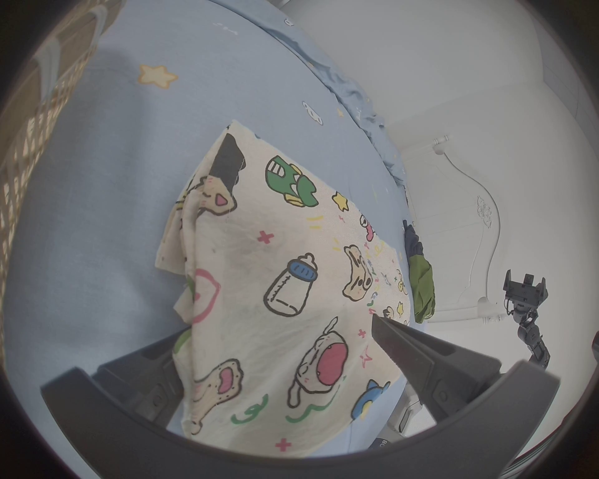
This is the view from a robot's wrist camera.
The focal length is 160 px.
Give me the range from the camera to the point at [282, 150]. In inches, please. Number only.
5.9

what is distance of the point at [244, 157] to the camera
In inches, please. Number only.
3.6

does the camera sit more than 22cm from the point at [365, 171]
Yes

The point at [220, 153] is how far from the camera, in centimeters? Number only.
8.0

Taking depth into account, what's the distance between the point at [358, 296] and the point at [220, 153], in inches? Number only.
5.6

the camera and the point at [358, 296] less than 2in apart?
No

